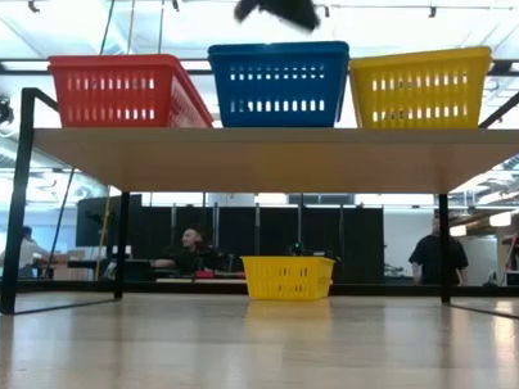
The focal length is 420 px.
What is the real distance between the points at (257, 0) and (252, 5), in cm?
5.1
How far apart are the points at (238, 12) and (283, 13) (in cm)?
7.6
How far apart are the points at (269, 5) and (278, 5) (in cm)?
1.2
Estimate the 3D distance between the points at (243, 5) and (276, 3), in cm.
5.3
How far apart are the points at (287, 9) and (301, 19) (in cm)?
2.3
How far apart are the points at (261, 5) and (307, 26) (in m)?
0.07
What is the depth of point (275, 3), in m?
0.56
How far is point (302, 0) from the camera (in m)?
0.54
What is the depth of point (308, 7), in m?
0.54
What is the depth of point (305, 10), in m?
0.55
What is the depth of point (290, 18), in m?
0.57
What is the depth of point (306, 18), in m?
0.57
